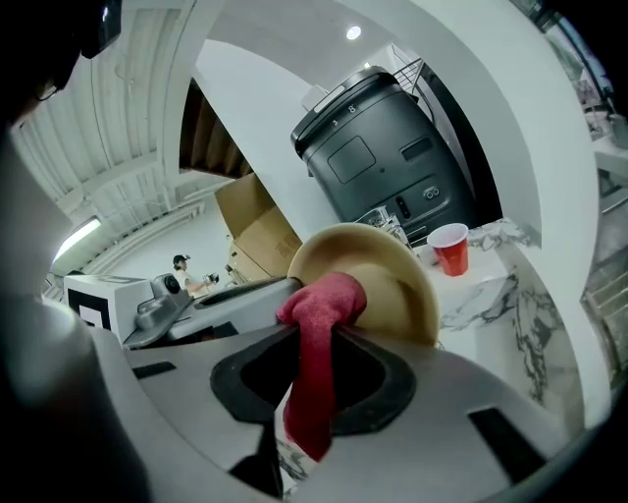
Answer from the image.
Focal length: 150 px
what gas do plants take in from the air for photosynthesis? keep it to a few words carbon dioxide
What's farther from the viewpoint: the red plastic cup at column 450, row 247 or the crumpled red cloth at column 318, row 299? The red plastic cup.
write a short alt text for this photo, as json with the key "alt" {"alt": "wide-angle view of a gripper working at a marble-patterned surface"}
What's the distance to the spot at pixel column 217, row 165 from the camera position? Give it in m. 1.878 meters.
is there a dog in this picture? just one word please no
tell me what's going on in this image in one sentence a gripper holds a red cloth in front of a tan bowl, with a red cup on a marble-patterned surface and a big dark case behind it.
